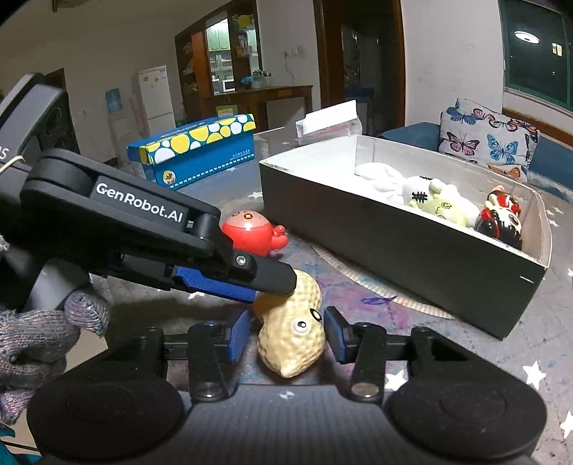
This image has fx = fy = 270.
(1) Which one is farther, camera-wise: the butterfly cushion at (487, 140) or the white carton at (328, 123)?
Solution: The butterfly cushion.
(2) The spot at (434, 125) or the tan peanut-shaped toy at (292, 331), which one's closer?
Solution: The tan peanut-shaped toy at (292, 331).
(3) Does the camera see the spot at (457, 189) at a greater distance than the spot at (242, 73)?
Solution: No.
